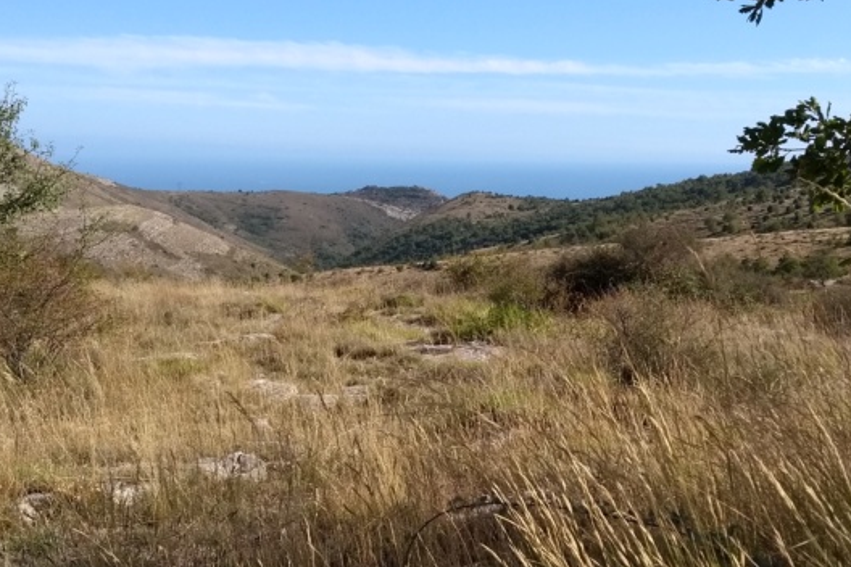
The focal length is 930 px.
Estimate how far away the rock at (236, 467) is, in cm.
467.2
